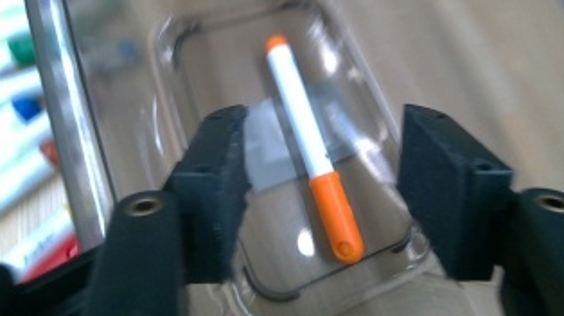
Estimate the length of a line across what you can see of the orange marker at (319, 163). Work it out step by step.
True span ≈ 14.0 cm
Opposite edges: (277, 37), (352, 262)
Span in the image = sqrt((352 - 277)^2 + (262 - 37)^2) = 237 px
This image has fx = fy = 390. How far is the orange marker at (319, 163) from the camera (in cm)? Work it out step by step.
Distance = focal length * true span / span in the image = 390 * 14.0 / 237 = 23.0 cm
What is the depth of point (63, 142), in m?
0.094
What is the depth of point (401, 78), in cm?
25.9
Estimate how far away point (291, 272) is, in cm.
21.0
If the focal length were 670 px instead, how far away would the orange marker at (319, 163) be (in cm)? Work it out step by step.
Distance = focal length * true span / span in the image = 670 * 14.0 / 237 = 39.6 cm
